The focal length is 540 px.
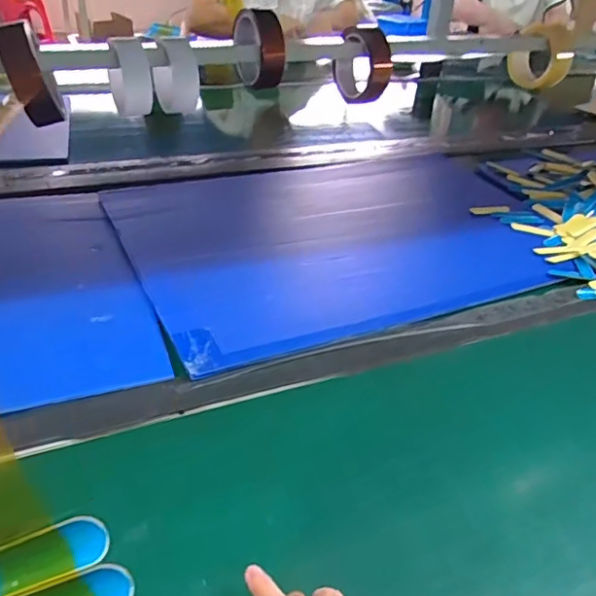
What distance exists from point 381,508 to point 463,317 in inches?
10.45

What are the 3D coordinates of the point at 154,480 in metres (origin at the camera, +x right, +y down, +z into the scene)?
(-0.098, 0.125, 0.372)

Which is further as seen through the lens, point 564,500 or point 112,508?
point 564,500

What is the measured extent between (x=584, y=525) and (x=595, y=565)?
2.9 cm

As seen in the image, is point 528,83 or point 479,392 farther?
point 528,83

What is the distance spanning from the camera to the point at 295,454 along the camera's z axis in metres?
0.394

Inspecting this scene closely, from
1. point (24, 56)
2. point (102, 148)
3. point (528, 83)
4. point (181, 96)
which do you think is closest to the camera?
point (24, 56)

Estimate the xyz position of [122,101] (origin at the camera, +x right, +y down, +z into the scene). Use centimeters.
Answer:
(-20.2, -22.6, 62.8)

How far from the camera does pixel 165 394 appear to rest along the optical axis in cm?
43.8

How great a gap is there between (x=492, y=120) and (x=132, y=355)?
2.148 metres

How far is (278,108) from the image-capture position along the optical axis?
6.403ft

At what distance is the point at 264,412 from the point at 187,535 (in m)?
0.111

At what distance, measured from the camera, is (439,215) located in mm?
782

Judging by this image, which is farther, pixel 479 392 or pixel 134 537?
pixel 479 392

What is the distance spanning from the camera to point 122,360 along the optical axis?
0.468 metres

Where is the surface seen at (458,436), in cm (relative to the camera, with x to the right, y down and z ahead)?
(12.0, 10.3, 40.7)

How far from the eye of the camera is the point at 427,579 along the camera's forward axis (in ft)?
1.103

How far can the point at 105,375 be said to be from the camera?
0.450 metres

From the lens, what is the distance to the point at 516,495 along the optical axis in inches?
15.23

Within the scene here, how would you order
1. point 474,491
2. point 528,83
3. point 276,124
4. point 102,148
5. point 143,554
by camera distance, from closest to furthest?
point 143,554 → point 474,491 → point 528,83 → point 102,148 → point 276,124

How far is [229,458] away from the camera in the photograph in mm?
393

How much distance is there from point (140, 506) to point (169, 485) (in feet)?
0.078

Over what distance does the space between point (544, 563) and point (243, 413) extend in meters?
0.230
